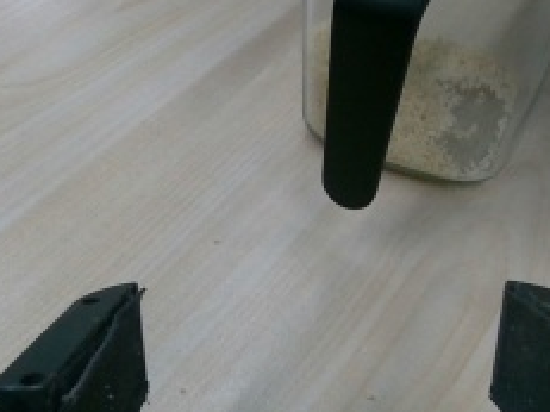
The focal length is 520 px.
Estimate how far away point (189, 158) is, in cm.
18.6
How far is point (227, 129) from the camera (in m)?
0.194
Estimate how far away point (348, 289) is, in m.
0.152
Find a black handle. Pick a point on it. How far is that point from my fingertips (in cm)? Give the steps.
Where the fingertips would meet: pixel (325, 310), depth: about 11.4 cm
Black handle: pixel (377, 15), depth: about 10.6 cm
Forward = object depth - fingertip depth = 10.6 - 11.4 = -0.8 cm
Right of the fingertips: about 1.0 cm
Down from the fingertips: about -6.1 cm
Total distance = sqrt(forward^2 + right^2 + down^2) = sqrt((-0.8)^2 + 1.0^2 + (-6.1)^2) = 6.2 cm
